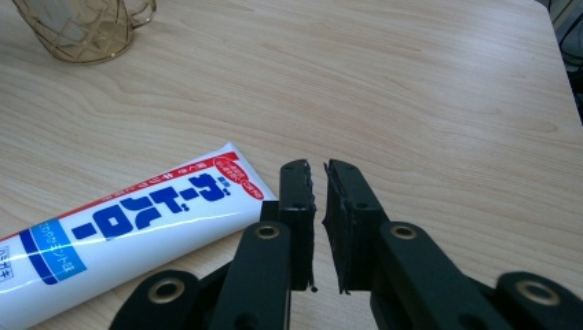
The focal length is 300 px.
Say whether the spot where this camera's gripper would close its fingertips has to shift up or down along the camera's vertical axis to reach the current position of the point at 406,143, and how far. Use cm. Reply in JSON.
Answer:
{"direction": "up", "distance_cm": 2.2}

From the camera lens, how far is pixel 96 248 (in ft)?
0.425

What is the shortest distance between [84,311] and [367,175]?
0.172 m

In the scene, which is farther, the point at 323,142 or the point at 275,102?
the point at 275,102

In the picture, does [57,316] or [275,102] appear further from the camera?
[275,102]

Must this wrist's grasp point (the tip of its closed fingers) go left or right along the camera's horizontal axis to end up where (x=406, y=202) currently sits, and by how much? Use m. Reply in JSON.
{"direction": "right", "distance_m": 0.064}

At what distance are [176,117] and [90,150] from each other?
0.197ft

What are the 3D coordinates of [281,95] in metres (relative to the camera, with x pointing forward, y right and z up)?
(0.240, -0.008, 0.055)

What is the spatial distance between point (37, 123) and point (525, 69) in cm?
41.3

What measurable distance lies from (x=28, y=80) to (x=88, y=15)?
7.3 centimetres

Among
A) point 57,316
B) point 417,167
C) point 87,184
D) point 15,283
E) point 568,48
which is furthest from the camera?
point 568,48

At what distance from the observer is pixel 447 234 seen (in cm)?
17.7

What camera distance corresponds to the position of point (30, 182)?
182 millimetres

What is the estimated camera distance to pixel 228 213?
0.157m

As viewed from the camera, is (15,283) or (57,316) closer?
(15,283)

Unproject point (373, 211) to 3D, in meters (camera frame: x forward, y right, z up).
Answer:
(0.075, 0.021, -0.012)

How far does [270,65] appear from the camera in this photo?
26.3 centimetres

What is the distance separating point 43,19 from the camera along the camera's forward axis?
215 mm

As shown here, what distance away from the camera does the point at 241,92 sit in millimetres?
239

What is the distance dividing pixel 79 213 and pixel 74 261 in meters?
0.023

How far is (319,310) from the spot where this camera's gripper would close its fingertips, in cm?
7.5

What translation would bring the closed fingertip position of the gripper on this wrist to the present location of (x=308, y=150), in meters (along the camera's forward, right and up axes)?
(0.096, 0.004, 0.016)

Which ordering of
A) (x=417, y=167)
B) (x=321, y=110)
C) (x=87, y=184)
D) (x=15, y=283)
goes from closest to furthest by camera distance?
(x=15, y=283) → (x=87, y=184) → (x=417, y=167) → (x=321, y=110)

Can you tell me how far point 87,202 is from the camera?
17.6cm

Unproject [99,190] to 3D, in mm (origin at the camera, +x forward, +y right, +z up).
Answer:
(181, -116, -16)

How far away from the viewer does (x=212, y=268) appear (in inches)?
6.14

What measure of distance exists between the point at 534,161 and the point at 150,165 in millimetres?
268
